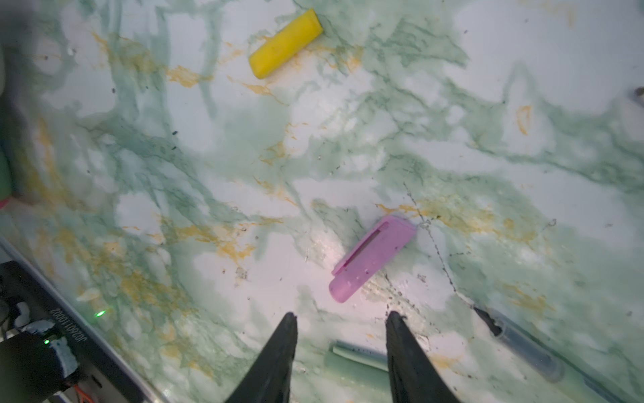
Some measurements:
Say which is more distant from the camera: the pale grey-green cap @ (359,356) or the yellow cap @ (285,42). the pale grey-green cap
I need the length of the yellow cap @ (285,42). 4.2 cm
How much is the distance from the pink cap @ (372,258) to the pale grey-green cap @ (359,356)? 6.4 cm
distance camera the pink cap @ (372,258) 11.8 cm
